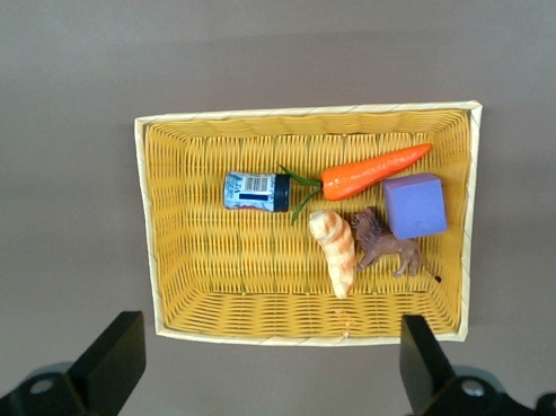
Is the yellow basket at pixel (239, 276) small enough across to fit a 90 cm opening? Yes.
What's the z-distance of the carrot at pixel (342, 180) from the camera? 53.0 cm.
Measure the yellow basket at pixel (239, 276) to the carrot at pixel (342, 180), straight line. 19.7 cm.
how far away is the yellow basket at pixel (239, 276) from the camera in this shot 59.1 cm.
